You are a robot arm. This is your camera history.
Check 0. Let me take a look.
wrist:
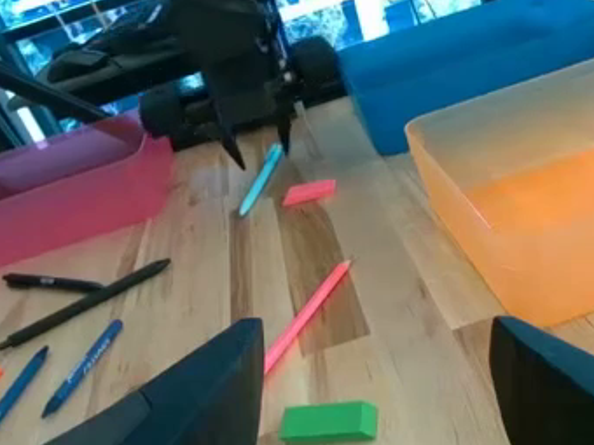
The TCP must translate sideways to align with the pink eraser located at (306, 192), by 35 mm left.
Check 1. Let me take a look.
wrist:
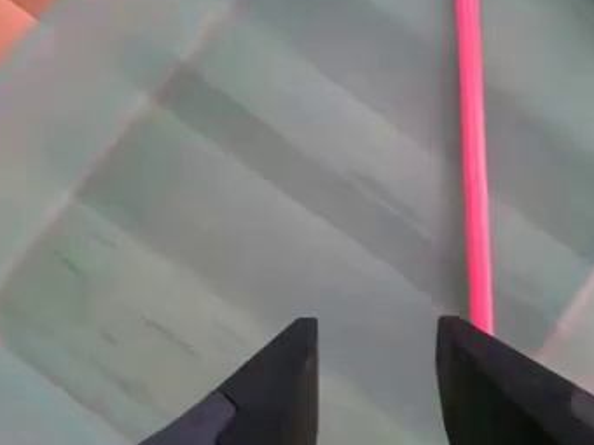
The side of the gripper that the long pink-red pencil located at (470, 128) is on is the right.
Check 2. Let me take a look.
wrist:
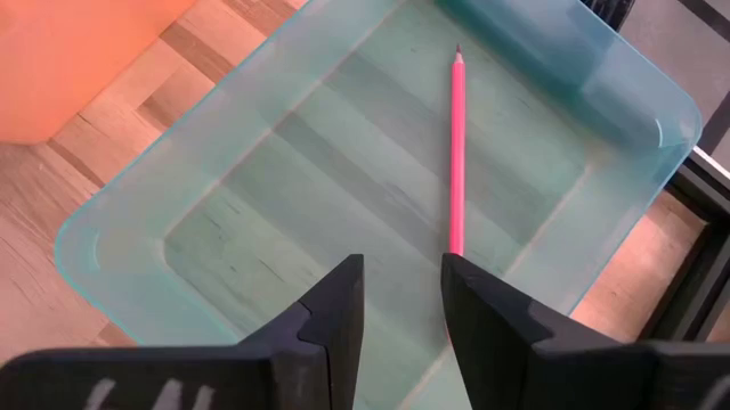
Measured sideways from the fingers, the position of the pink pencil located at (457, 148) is 44 mm right.
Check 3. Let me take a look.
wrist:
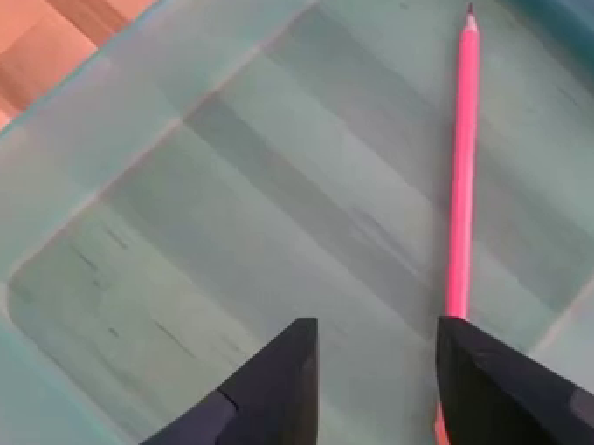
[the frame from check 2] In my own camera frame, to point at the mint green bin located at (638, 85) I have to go up.
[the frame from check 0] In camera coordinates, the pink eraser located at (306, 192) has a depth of 517 mm.
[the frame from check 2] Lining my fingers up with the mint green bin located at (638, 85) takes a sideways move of 136 mm right.
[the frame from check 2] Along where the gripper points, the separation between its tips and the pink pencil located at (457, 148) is 140 mm.
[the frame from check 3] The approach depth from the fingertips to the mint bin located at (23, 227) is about 106 mm.
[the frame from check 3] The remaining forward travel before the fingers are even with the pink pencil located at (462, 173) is 137 mm.
